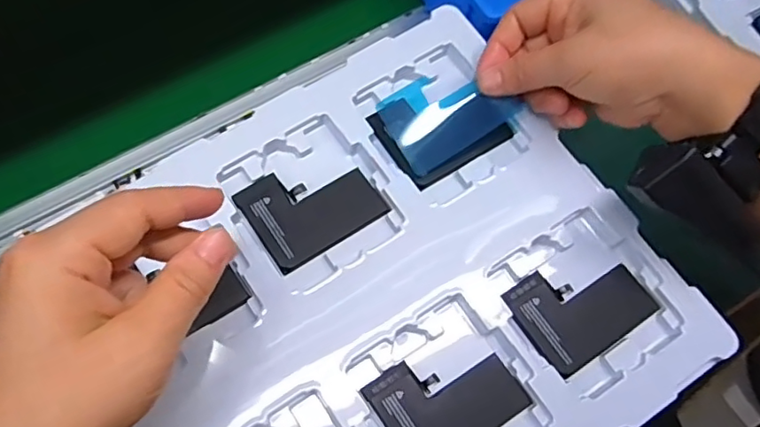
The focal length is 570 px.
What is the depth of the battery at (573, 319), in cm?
33.4
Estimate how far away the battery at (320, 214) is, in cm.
34.6
